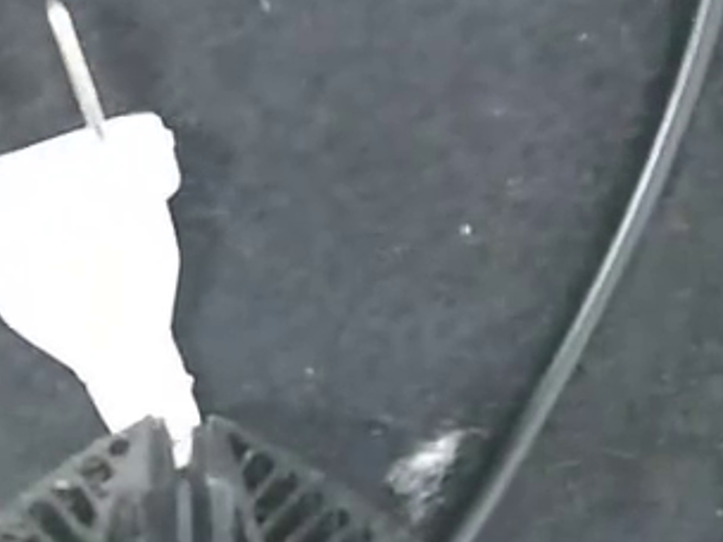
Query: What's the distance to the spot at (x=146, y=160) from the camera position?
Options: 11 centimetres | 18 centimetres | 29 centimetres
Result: 11 centimetres
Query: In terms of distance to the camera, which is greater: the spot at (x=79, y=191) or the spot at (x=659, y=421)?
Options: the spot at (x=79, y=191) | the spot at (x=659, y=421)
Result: the spot at (x=659, y=421)
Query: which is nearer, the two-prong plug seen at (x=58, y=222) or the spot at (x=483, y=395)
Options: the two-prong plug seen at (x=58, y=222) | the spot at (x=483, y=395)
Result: the two-prong plug seen at (x=58, y=222)
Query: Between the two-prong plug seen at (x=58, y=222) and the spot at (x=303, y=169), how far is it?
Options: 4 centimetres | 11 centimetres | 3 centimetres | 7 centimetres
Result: 3 centimetres
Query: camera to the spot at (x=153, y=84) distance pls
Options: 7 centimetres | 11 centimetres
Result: 11 centimetres
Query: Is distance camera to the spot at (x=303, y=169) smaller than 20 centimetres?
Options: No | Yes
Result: Yes
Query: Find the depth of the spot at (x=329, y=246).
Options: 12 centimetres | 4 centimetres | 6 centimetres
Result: 12 centimetres
